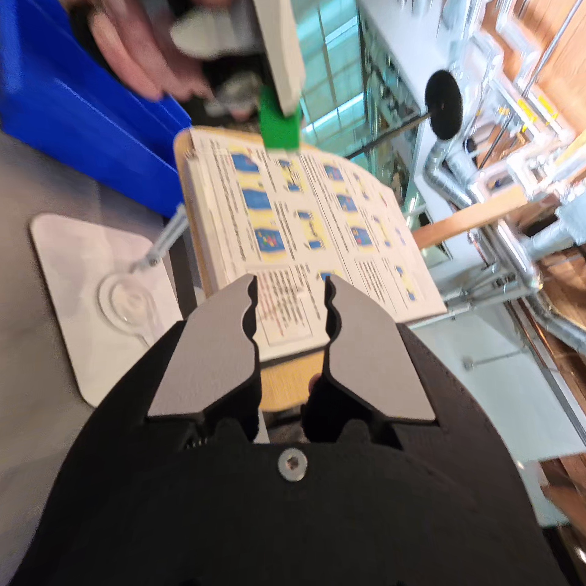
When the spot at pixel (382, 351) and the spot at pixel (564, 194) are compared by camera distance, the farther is the spot at pixel (564, 194).
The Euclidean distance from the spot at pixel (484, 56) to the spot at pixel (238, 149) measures 3.39 metres.
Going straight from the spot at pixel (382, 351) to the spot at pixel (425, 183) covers 4.66 metres.
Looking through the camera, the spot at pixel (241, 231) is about 0.27 metres away.
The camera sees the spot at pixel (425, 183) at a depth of 3.88 metres.
